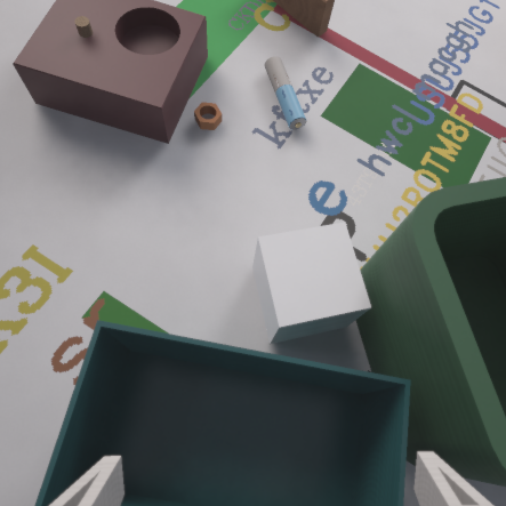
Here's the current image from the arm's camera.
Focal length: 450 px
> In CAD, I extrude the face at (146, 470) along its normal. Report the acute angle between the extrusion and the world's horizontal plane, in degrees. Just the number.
90
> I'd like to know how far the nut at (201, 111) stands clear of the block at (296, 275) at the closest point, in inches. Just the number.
3.2
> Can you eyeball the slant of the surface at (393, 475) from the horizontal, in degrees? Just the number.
90
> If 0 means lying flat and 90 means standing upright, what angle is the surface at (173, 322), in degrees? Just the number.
0
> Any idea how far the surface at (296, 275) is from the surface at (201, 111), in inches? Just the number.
4.6
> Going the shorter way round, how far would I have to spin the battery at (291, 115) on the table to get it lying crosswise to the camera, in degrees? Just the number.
73
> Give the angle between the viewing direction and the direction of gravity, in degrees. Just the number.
21
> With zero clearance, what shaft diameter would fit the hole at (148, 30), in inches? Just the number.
1.3
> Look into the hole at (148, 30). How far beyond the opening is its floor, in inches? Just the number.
0.4
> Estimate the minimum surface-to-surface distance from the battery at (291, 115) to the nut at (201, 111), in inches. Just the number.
1.3
